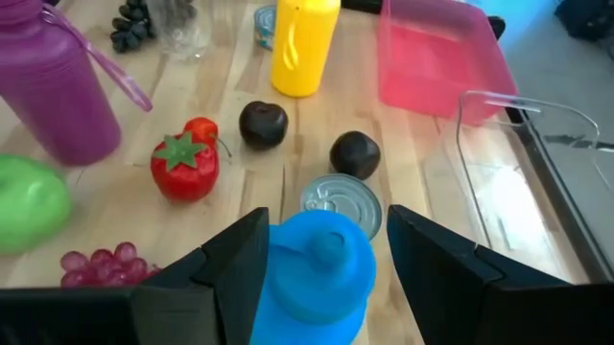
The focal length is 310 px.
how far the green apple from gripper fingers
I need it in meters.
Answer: 0.262 m
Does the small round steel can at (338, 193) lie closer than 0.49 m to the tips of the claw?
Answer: Yes
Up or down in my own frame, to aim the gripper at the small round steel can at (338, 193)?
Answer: Down
